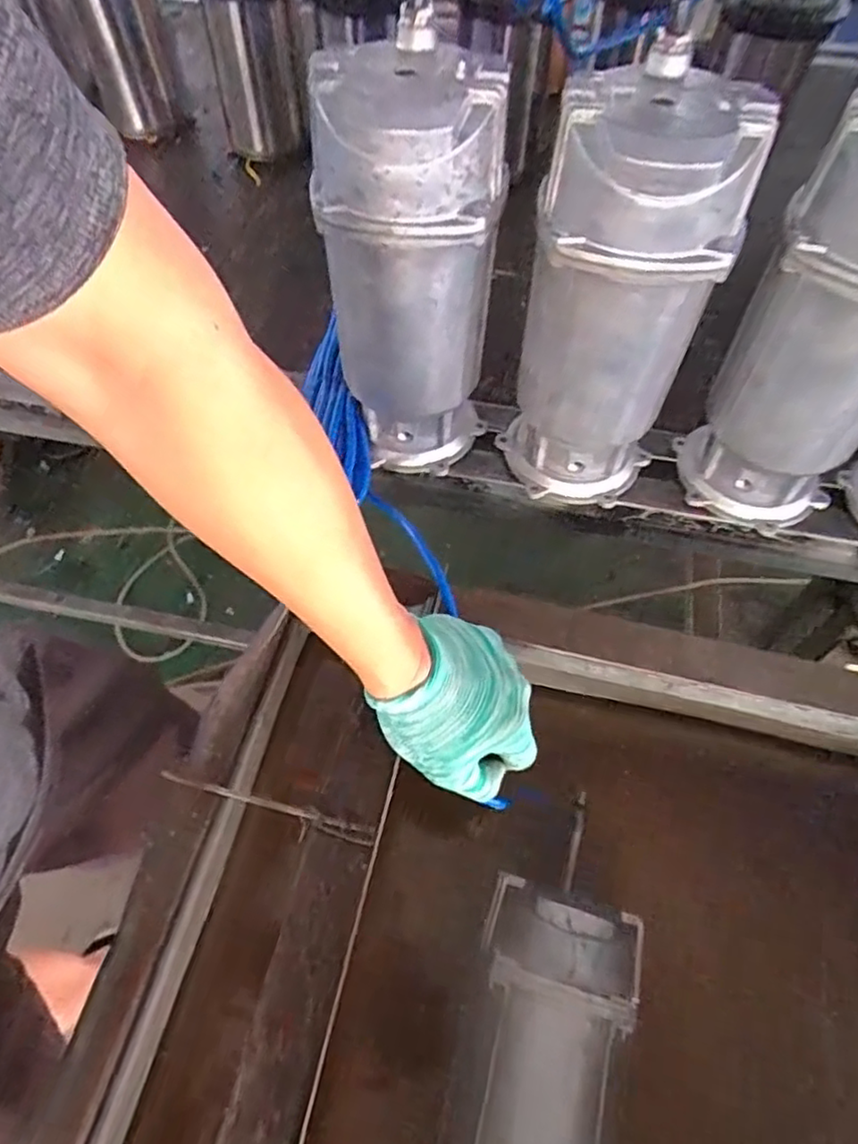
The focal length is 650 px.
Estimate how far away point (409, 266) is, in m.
0.45
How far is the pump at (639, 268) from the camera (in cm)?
49.0
